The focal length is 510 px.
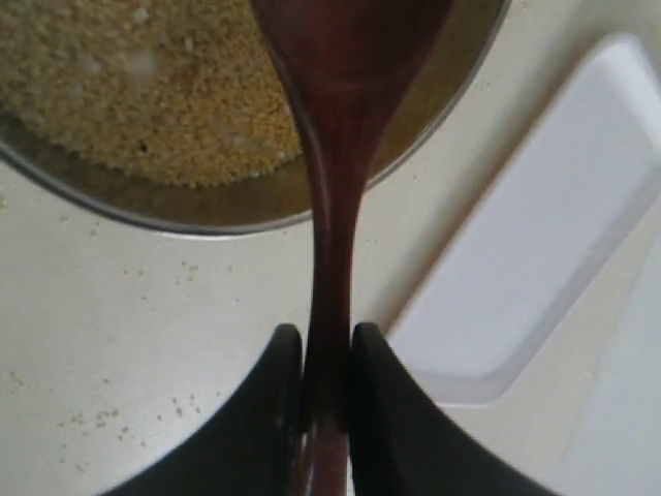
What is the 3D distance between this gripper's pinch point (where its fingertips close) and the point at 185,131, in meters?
0.067

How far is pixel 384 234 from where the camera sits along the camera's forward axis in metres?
0.266

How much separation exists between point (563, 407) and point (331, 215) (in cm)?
59.1

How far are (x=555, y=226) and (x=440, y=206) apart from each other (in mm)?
123

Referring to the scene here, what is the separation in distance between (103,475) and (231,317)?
10.1cm

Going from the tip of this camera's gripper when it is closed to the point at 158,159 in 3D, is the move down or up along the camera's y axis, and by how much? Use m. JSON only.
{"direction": "up", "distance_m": 0.049}

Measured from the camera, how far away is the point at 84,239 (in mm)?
182

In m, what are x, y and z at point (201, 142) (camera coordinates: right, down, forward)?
(-0.033, -0.022, 0.134)

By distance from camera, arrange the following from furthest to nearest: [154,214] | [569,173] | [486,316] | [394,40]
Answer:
[486,316], [569,173], [154,214], [394,40]

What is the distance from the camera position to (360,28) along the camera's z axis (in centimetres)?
9.6

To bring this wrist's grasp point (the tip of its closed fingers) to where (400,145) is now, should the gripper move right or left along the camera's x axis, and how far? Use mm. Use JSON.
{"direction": "right", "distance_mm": 22}

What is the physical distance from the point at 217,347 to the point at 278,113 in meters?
0.140

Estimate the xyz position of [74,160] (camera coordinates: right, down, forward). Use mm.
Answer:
(-56, -14, 113)

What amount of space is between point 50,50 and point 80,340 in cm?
13.5

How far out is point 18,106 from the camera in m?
0.102

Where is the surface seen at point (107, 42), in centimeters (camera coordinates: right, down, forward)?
(-4.7, -3.9, 11.0)

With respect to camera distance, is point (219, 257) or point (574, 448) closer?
point (219, 257)

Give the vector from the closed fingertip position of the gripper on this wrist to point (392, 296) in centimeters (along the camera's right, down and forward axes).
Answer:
(3.9, 0.9, 17.9)

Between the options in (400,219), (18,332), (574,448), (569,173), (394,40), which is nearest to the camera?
(394,40)

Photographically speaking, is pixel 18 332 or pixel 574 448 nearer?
pixel 18 332

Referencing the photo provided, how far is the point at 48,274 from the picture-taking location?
0.182m

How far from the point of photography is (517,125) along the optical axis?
0.278 metres

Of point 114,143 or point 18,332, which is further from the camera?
point 18,332

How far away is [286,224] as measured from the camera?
13.8cm

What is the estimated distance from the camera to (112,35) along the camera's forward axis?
0.363 ft

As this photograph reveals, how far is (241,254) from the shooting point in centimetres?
22.3
